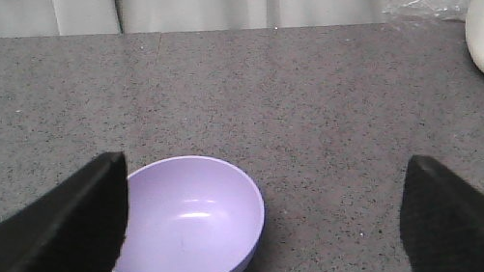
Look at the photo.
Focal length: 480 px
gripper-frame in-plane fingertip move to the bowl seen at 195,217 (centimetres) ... left 6.6 / down 21.5
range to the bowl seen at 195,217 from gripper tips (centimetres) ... 34.4
